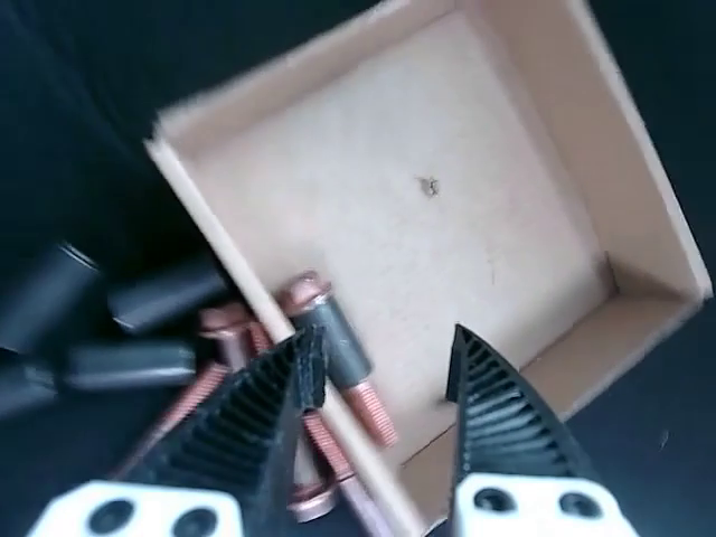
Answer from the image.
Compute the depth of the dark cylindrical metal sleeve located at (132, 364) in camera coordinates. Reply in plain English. The distance between the lens and the dark cylindrical metal sleeve located at (132, 364) is 17.9 cm.
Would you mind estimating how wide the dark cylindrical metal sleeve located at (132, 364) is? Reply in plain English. The span of the dark cylindrical metal sleeve located at (132, 364) from edge to edge is 1.6 cm.
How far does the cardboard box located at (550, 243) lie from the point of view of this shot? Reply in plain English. The depth of the cardboard box located at (550, 243) is 24.3 cm.
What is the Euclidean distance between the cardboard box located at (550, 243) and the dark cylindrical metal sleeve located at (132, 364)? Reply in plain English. Straight-line distance, the cardboard box located at (550, 243) to the dark cylindrical metal sleeve located at (132, 364): 18.9 cm.
